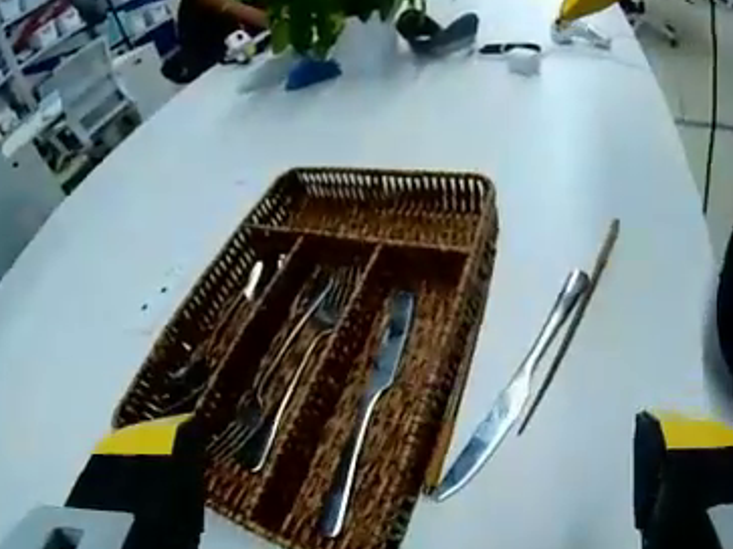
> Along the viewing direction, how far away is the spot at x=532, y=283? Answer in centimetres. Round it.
35 cm
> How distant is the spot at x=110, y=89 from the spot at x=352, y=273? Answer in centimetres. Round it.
259 cm
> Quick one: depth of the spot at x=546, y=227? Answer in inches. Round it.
15 in
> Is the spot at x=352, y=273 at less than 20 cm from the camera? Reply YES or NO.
NO
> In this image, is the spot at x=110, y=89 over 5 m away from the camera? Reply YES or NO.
NO
